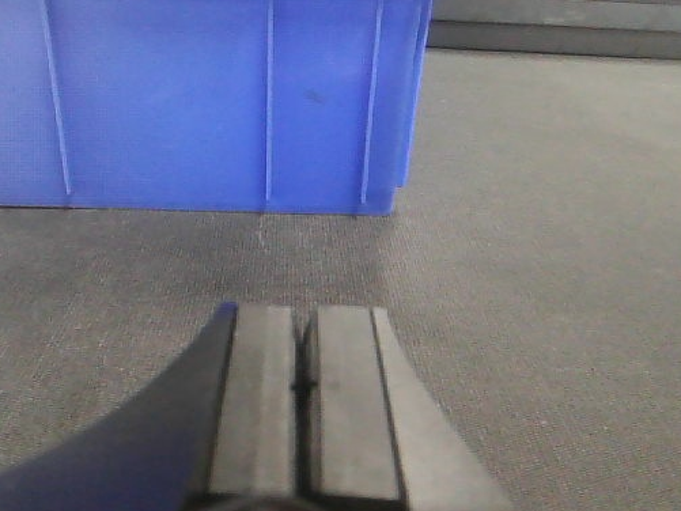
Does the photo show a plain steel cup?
no
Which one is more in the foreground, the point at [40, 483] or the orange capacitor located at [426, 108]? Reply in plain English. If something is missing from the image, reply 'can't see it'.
can't see it
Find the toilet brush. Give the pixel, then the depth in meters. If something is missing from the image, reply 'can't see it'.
can't see it
